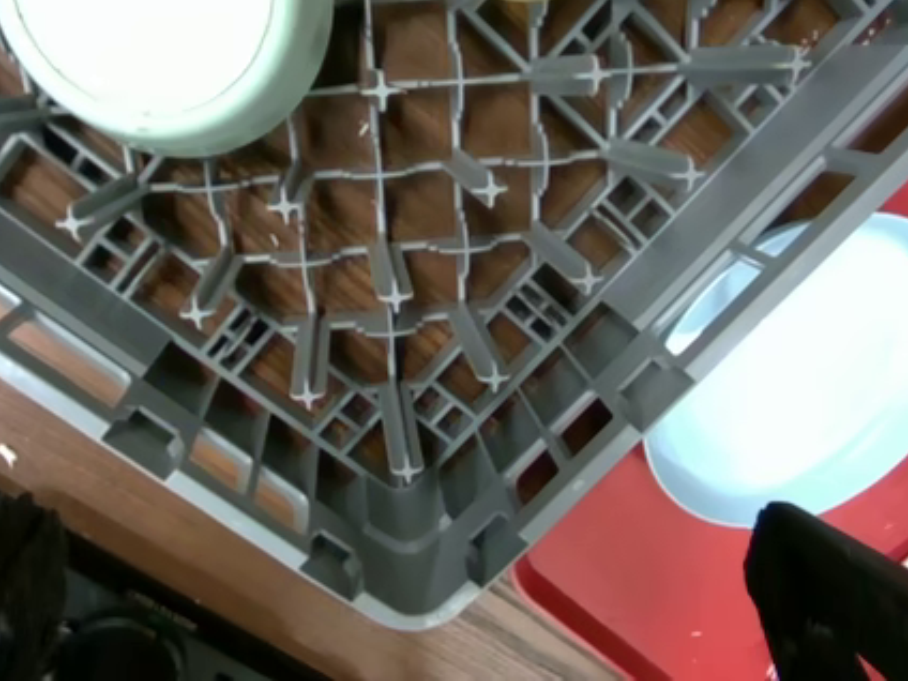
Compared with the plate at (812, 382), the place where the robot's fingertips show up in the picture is lower.
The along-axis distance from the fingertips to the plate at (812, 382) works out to 10.1 in.
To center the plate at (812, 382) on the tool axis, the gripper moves 8.9 in to the right and 5.5 in down.
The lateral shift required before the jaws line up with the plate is 8.9 in to the right.
